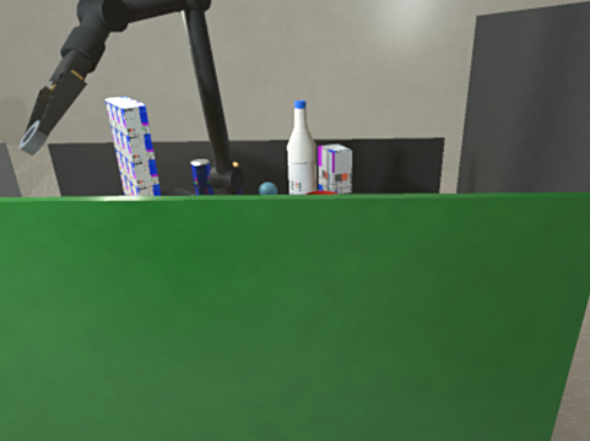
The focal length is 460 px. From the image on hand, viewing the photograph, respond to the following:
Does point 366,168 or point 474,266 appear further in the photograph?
point 366,168

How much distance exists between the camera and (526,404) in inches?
31.04

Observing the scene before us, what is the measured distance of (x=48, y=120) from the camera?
75.0cm

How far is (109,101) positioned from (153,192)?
0.261 m

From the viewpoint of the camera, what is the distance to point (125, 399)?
2.790ft

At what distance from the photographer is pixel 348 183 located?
52.09 inches

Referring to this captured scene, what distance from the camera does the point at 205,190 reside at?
1355 millimetres

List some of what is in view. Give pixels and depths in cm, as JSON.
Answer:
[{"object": "box", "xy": [134, 147], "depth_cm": 111.5}, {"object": "bottle", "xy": [302, 154], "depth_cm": 122.8}, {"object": "can", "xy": [201, 178], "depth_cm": 134.0}]

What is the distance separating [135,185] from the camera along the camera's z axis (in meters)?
1.165

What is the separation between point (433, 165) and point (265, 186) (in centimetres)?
68.5

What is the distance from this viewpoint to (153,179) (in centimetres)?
116.1

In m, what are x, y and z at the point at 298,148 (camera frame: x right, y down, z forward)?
(0.010, -0.189, 1.223)

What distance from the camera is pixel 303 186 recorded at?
1.260m

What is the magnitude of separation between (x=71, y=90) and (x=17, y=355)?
47.9 centimetres

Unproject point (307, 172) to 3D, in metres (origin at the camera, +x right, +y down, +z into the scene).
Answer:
(0.033, -0.130, 1.247)

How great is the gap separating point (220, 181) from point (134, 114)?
0.838 ft

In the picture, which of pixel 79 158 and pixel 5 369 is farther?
pixel 79 158

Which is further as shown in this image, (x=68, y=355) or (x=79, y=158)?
(x=79, y=158)
